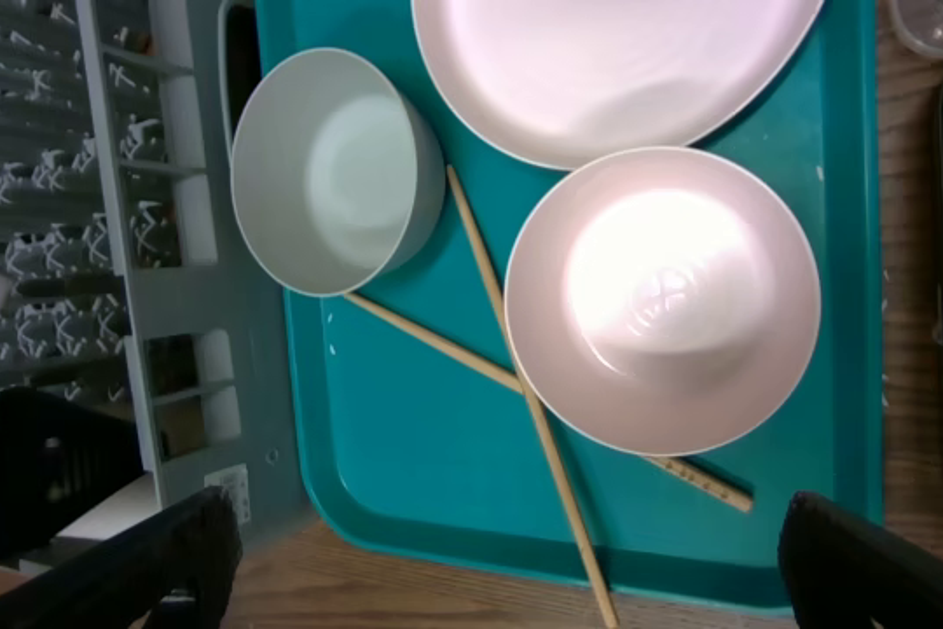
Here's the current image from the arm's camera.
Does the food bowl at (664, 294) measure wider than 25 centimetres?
nope

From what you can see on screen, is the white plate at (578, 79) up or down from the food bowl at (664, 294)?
up

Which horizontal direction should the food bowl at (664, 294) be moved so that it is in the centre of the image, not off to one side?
left

